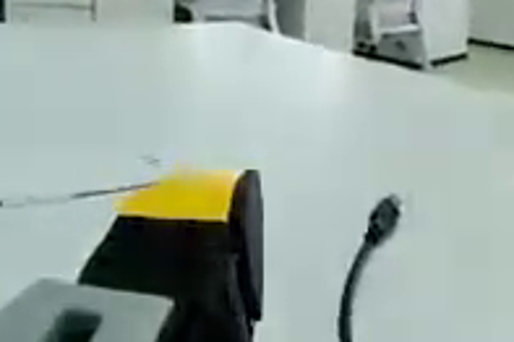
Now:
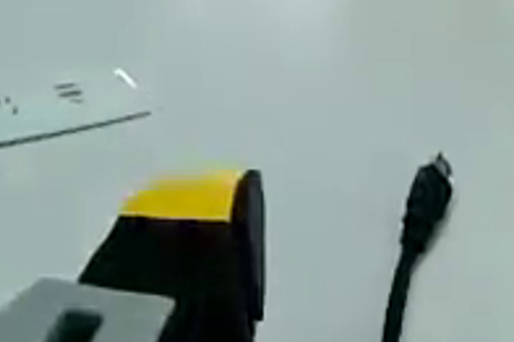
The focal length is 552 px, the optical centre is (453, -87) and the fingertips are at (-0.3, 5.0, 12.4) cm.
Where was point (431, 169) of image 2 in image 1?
[387, 202]
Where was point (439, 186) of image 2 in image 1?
[392, 214]
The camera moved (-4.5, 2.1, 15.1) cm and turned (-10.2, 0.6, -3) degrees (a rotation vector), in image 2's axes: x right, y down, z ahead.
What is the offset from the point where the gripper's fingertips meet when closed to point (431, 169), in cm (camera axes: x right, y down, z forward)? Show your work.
Match in image 1: (387, 202)
Lens distortion: too large to triangulate
Depth: about 20.6 cm
Right of the camera: about -0.9 cm
Down from the camera: about 10.4 cm
From the fingertips = (right, down, depth) - fingertips = (-0.9, 10.4, 20.6) - (-0.3, 5.0, 12.4) = (-0.6, 5.4, 8.2) cm
Is that point where the fingertips would close? no
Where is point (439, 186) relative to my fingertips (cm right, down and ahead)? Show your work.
Match in image 1: (392, 214)
Lens distortion: too large to triangulate
Depth: about 19.9 cm
Right of the camera: about -0.6 cm
Down from the camera: about 10.8 cm
From the fingertips = (right, down, depth) - fingertips = (-0.6, 10.8, 19.9) - (-0.3, 5.0, 12.4) = (-0.3, 5.8, 7.5) cm
Is that point where the fingertips would close? no
